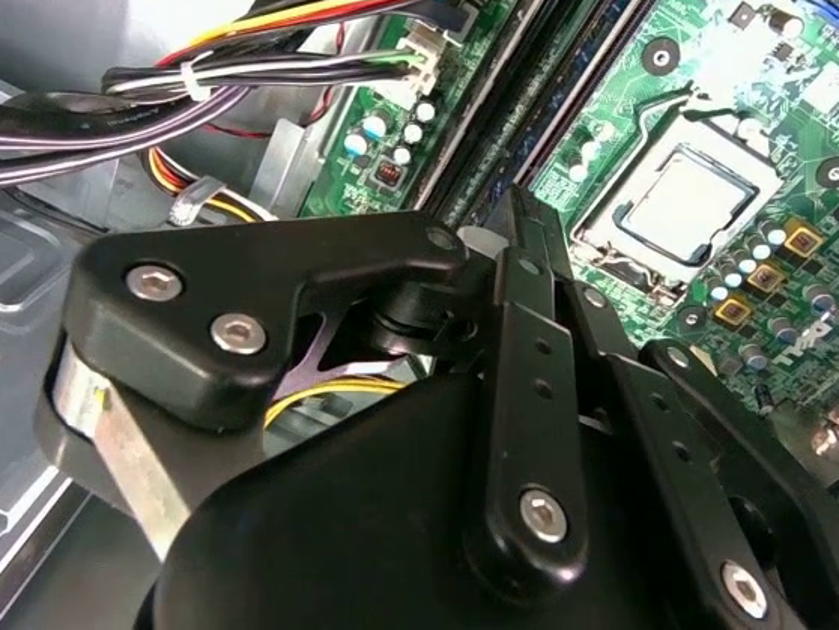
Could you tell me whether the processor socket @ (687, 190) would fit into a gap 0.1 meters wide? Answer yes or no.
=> Yes
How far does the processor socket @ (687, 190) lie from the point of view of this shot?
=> 0.206 meters
